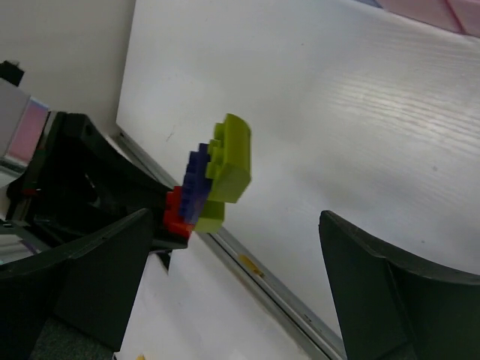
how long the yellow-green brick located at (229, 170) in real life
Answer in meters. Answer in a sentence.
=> The actual length of the yellow-green brick located at (229, 170) is close to 0.053 m.
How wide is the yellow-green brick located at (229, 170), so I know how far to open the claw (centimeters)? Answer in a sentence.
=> The yellow-green brick located at (229, 170) is approximately 2.2 cm in width.
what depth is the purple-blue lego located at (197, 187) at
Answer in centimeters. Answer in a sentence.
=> Seen from the camera, the purple-blue lego located at (197, 187) lies at a depth of 18.1 cm.
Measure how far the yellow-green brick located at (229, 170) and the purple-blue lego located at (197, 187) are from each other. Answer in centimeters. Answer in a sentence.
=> Going straight from the yellow-green brick located at (229, 170) to the purple-blue lego located at (197, 187) covers 3.4 cm.
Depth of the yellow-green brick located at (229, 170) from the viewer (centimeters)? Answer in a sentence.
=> Looking through the camera, the yellow-green brick located at (229, 170) is about 15.7 cm away.
